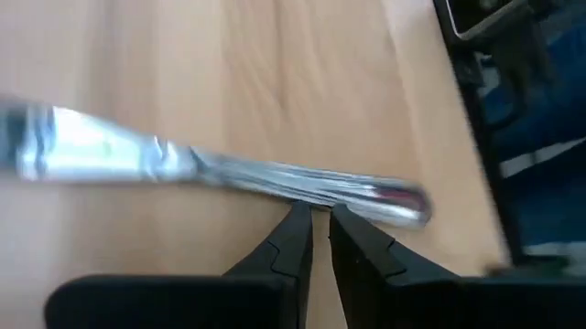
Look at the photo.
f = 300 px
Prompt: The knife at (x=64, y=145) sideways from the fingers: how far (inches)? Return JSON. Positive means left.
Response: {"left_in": 3.1}

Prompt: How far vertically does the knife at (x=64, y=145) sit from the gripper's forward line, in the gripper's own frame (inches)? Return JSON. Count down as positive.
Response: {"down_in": -1.3}

